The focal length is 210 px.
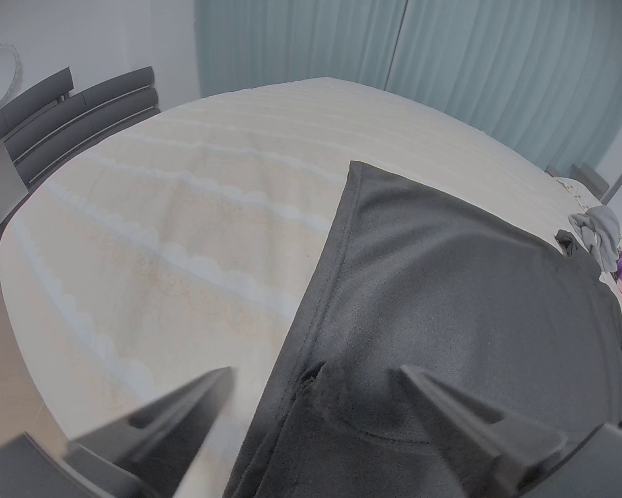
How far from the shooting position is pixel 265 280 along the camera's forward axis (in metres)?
0.130

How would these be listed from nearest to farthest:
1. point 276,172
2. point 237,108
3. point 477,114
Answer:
point 276,172 → point 237,108 → point 477,114

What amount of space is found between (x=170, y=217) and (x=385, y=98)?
0.945 metres

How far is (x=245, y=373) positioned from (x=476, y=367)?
14.0 centimetres

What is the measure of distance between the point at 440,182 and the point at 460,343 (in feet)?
0.747

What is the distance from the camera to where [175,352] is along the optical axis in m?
0.093

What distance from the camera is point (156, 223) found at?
149 millimetres

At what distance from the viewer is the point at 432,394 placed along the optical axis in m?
0.064

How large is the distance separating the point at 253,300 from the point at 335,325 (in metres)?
0.050

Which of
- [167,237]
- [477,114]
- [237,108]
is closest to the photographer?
[167,237]

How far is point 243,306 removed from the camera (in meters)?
0.117

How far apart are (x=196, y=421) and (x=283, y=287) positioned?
8.6 cm

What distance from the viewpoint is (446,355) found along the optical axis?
0.337 feet

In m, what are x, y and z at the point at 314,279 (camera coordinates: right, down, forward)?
(0.002, 0.020, 0.133)

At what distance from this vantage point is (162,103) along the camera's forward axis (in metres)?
1.403

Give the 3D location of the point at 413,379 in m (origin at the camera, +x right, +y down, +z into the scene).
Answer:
(0.047, 0.059, 0.078)

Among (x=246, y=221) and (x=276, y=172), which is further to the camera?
(x=276, y=172)

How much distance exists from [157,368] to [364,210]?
18.7 cm

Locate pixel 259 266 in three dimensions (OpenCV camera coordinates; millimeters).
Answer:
(-34, 12, 136)

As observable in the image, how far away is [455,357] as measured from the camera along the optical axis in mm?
102

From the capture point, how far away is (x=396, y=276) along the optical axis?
0.451ft

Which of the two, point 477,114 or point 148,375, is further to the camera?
point 477,114

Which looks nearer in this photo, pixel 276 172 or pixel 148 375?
pixel 148 375
